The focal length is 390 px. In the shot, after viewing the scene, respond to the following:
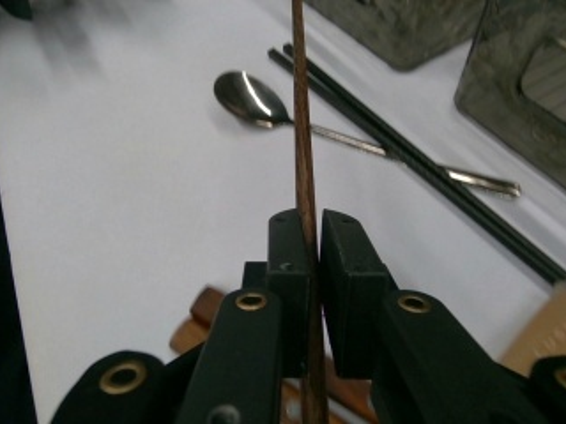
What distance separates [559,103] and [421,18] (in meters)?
0.091

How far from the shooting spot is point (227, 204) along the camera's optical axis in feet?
0.702

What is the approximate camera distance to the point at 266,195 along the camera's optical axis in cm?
21.4

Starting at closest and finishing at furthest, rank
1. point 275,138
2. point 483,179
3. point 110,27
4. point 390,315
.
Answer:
point 390,315
point 483,179
point 275,138
point 110,27

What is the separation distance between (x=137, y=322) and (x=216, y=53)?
209 mm

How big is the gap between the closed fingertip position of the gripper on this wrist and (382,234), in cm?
9.0

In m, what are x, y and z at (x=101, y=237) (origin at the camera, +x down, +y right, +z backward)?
(0.014, -0.102, -0.213)

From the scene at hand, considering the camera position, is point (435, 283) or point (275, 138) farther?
point (275, 138)

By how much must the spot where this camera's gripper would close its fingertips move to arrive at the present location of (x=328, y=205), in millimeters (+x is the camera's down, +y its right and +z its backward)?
(-10, 18, -93)

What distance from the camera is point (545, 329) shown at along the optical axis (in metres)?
0.150

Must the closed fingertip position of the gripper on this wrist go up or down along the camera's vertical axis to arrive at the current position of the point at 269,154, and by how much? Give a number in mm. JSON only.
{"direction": "up", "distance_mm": 41}

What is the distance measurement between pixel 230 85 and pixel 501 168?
0.163 m

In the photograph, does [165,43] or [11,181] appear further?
[165,43]

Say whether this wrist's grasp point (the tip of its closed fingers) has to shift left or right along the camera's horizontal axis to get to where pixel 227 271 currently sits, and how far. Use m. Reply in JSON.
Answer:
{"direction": "left", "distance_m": 0.033}

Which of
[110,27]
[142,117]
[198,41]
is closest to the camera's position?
[142,117]

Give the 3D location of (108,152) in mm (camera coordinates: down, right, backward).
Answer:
(-39, -115, -250)

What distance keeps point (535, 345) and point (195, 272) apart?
0.149m

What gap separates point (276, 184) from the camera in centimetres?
21.7

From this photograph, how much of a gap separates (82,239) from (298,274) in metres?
0.182

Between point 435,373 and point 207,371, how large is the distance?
31mm

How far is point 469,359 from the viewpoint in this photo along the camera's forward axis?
56mm

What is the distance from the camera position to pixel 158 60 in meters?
0.300

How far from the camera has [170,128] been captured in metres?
0.255

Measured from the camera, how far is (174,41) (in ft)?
1.027

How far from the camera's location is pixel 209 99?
266 mm

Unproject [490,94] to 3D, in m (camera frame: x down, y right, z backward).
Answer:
(-0.061, 0.107, -0.201)
